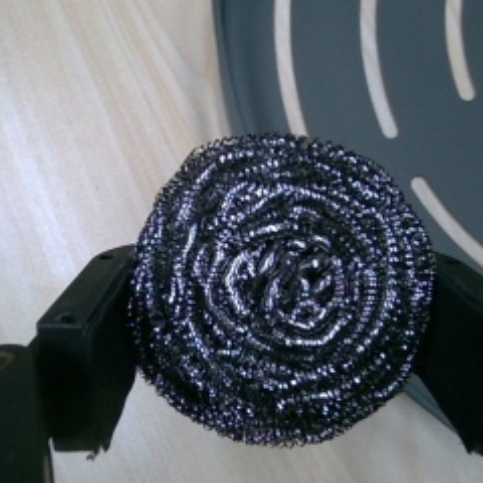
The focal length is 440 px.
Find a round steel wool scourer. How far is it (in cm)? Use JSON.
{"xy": [284, 278], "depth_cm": 6.5}
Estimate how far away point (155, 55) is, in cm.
20.4
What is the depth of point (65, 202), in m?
0.200
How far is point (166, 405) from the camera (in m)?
0.194
